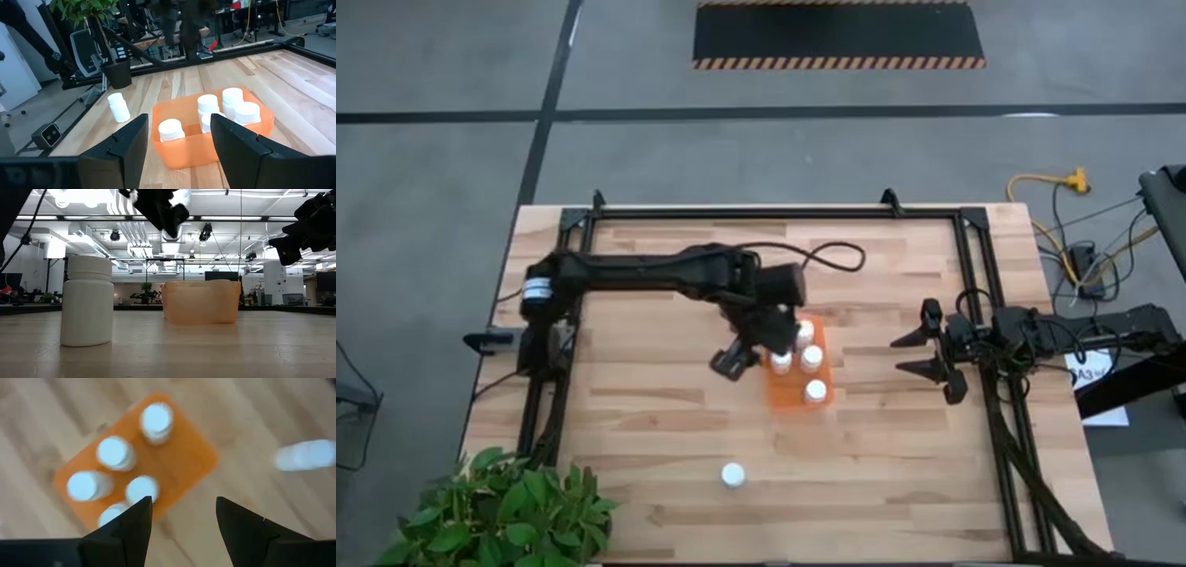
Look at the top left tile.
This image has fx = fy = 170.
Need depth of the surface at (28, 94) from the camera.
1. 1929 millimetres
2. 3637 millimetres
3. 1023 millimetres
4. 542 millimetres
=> 2
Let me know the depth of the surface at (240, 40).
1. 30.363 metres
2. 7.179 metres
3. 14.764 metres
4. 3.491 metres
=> 4
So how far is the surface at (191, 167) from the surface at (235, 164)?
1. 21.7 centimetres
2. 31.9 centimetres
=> 1
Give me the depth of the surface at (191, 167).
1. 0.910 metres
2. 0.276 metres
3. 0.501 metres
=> 2
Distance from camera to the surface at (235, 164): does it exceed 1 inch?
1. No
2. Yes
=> 2
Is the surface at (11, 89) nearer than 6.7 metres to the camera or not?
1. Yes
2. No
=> 1
